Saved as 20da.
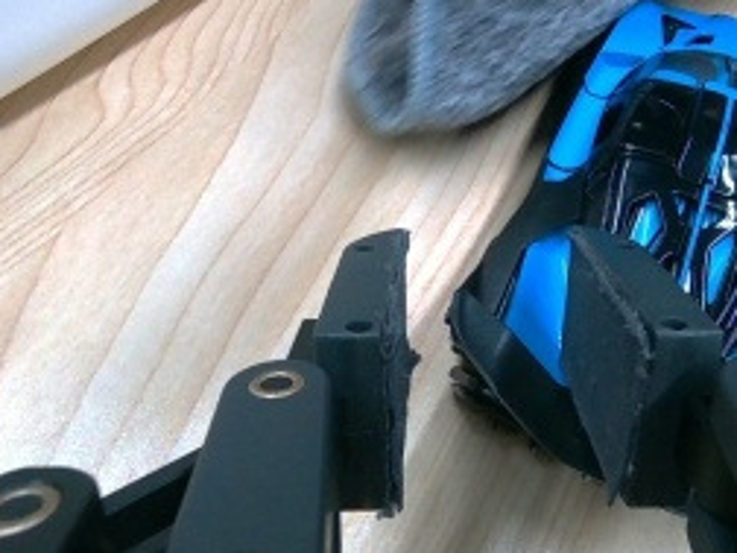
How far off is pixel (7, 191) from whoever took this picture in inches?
6.0 inches
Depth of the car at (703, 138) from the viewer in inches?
4.9 inches
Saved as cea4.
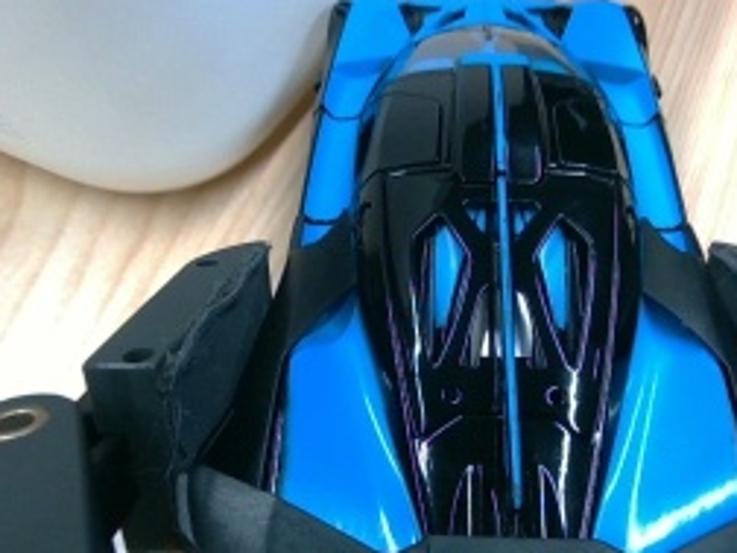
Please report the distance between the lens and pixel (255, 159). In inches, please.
6.5 inches
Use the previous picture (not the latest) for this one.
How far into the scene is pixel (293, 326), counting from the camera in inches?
5.3 inches
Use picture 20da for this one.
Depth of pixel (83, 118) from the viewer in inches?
6.5 inches
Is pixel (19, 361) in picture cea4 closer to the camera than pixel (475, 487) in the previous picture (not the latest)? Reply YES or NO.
NO
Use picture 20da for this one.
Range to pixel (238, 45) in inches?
7.1 inches
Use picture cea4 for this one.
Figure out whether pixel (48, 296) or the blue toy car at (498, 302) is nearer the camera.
the blue toy car at (498, 302)
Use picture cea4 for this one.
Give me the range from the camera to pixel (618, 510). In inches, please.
2.8 inches
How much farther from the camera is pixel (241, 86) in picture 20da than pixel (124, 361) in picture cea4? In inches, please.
3.8 inches
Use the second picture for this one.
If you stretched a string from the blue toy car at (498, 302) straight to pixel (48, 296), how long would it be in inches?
4.3 inches
